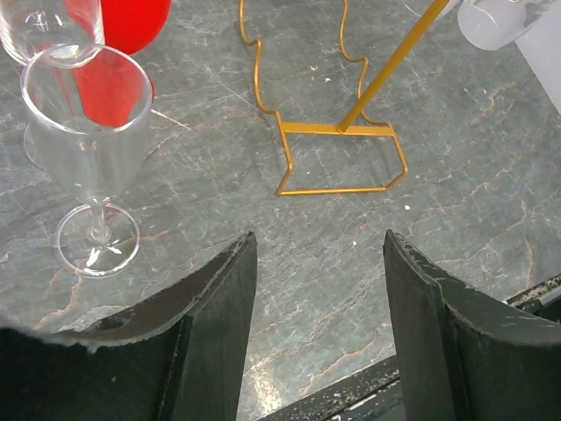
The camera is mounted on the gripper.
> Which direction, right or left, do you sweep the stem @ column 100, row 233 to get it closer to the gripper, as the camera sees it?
right
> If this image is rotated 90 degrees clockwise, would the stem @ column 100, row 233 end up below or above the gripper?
above
